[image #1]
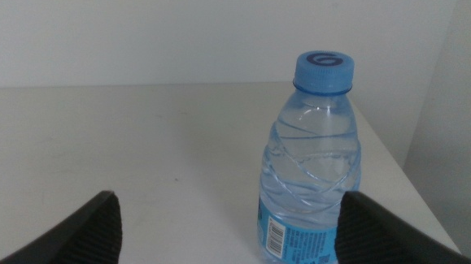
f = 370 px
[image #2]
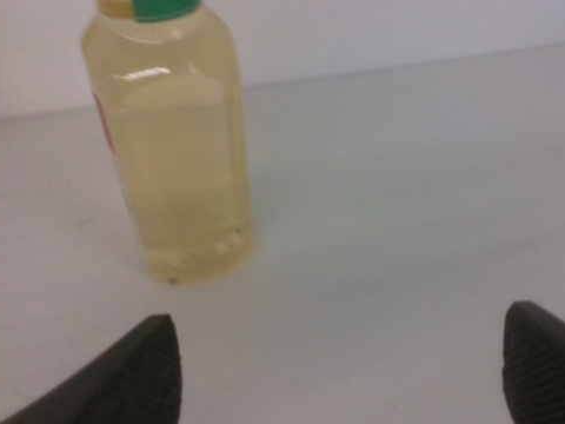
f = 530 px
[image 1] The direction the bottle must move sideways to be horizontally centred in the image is left.
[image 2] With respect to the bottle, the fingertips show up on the right side of the frame.
